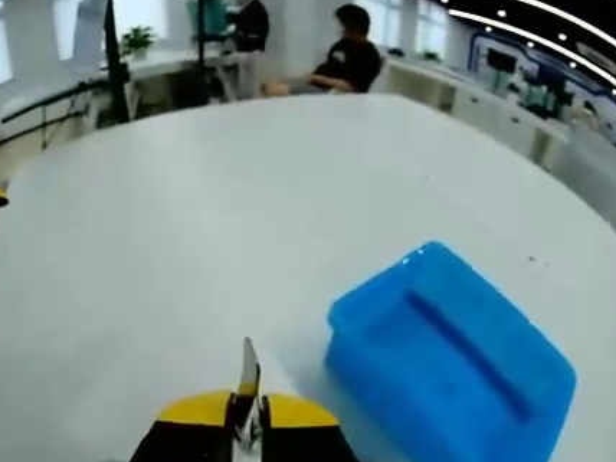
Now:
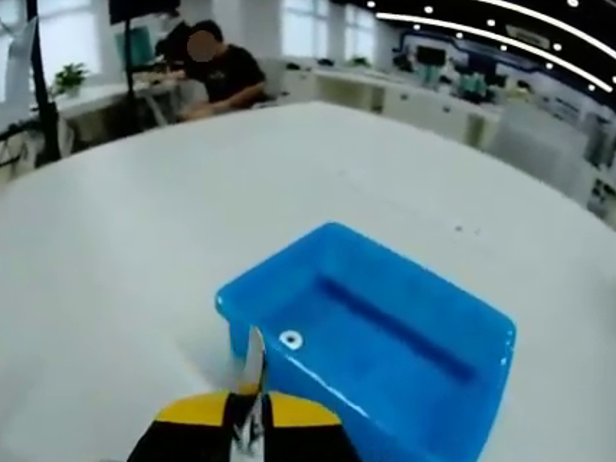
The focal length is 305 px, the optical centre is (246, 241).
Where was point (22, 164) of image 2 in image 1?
[84, 122]
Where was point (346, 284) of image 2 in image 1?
[437, 305]
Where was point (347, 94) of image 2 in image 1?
[417, 88]
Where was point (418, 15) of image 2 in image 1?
[490, 17]
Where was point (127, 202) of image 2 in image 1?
[208, 179]
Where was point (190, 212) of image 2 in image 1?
[278, 200]
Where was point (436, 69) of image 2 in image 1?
[506, 76]
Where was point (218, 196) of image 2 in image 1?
[306, 186]
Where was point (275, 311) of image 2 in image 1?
[370, 325]
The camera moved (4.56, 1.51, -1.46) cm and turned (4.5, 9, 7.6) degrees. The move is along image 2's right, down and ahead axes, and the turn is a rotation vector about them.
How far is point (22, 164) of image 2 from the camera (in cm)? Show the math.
Match in image 1: (84, 122)
Lens distortion: too large to triangulate
Estimated depth ~ 176.5 cm
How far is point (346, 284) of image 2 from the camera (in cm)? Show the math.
Match in image 1: (437, 305)
Lens distortion: too large to triangulate
Estimated depth ~ 24.3 cm
